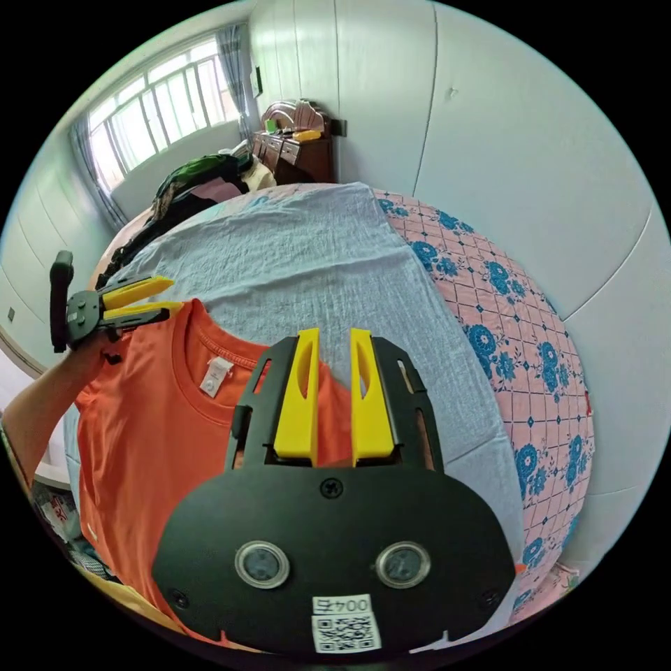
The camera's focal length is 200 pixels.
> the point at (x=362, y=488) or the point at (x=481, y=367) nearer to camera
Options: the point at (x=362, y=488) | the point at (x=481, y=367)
the point at (x=362, y=488)
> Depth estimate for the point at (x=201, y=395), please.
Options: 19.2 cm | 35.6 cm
19.2 cm
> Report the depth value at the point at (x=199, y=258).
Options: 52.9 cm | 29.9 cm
29.9 cm
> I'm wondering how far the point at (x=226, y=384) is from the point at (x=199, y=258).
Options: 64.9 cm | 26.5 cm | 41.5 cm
26.5 cm
